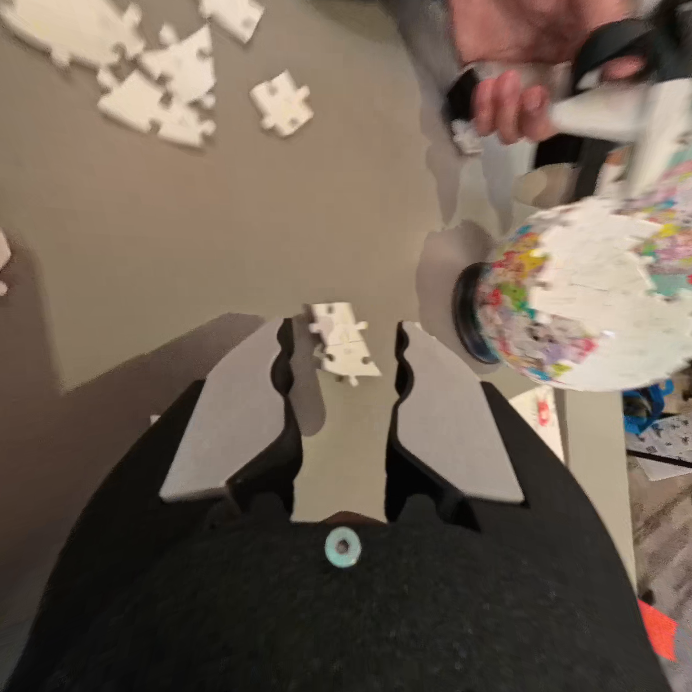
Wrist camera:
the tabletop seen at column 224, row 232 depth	15.3 cm
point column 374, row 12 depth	21.3 cm
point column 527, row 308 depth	17.1 cm
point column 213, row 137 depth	15.3 cm
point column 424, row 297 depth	22.4 cm
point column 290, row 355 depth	15.7 cm
